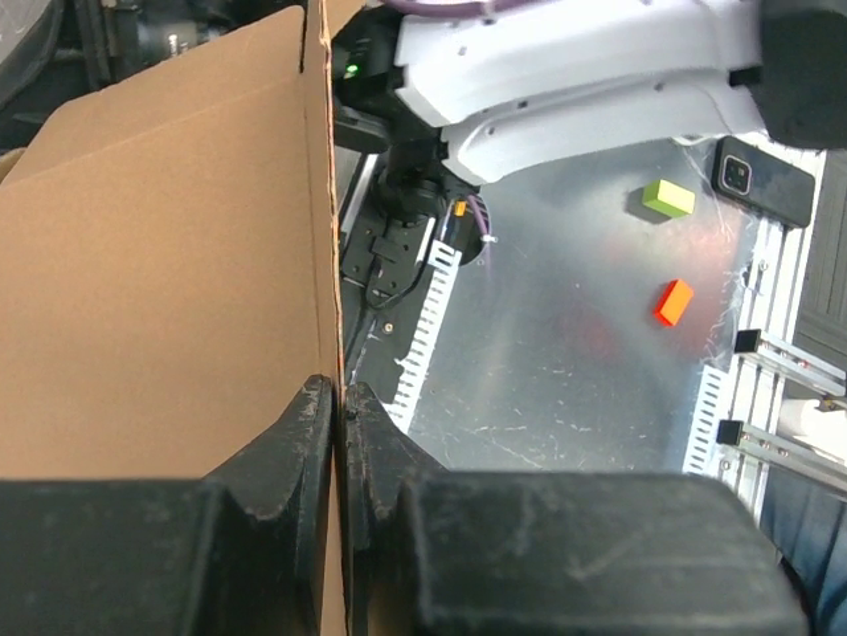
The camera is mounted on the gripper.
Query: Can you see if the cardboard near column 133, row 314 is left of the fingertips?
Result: yes
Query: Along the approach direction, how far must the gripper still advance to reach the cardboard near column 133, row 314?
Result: The axial distance from the jaws to the cardboard near column 133, row 314 is 5.0 centimeters.
